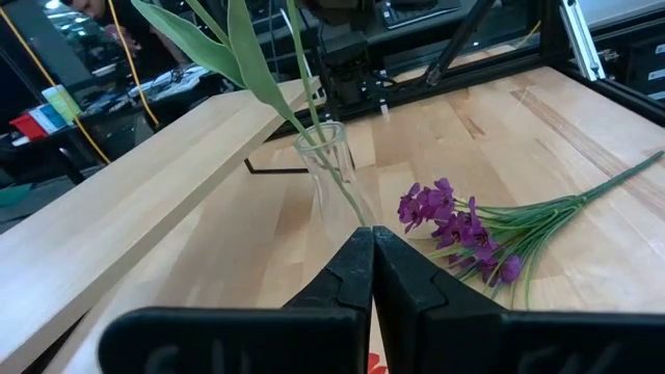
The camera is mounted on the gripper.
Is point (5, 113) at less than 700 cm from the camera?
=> Yes.
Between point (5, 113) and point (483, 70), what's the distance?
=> ~433 cm.
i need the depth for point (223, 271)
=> ~41 cm.
